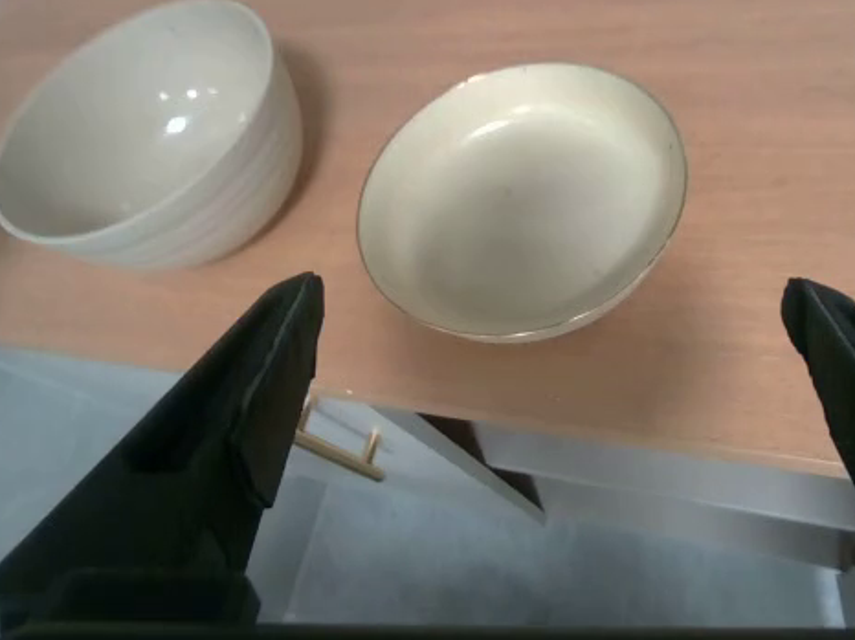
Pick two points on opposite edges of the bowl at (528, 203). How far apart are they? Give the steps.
Physical size ≈ 15.6 cm
Opposite edges: (360, 203), (681, 203)
Size in the image = 681 - 360 = 321 px
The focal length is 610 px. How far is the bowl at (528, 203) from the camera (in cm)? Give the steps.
Depth = focal length · physical size / size in the image = 610 · 15.6 / 321 = 29.6 cm
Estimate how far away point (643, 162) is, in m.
0.295
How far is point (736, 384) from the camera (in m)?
0.241
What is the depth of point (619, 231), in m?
0.291
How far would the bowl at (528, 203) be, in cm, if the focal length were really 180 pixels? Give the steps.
Depth = focal length · physical size / size in the image = 180 · 15.6 / 321 = 8.7 cm
